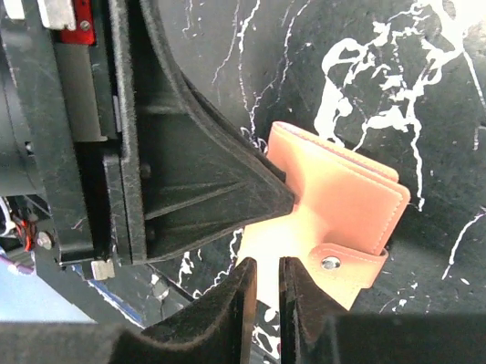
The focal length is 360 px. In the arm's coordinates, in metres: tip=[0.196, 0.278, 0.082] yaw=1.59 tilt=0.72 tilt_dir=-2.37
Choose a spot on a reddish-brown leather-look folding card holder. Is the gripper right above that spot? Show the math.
Reddish-brown leather-look folding card holder: pixel (352, 201)
Where the gripper would land: (318, 224)
Gap right in the picture ≈ 0.017 m
Gap up in the picture ≈ 0.016 m
Picture right, in the arm's axes = (cos(yaw), sin(yaw)) = (cos(1.59), sin(1.59)) = (-0.019, 1.000)
Picture up, in the arm's axes = (-sin(yaw), cos(yaw)) = (-1.000, -0.019)
Move = gap right × picture right + gap up × picture up = 0.017 × (-0.019, 1.000) + 0.016 × (-1.000, -0.019) = (-0.016, 0.017) m
Target = tip + move = (0.196, 0.278) + (-0.016, 0.017) = (0.180, 0.295) m
Length of the move = √((-0.016)² + 0.017²) = 0.023 m
Lined up (within 0.02 m)? 0.023 ≥ 0.02, so no
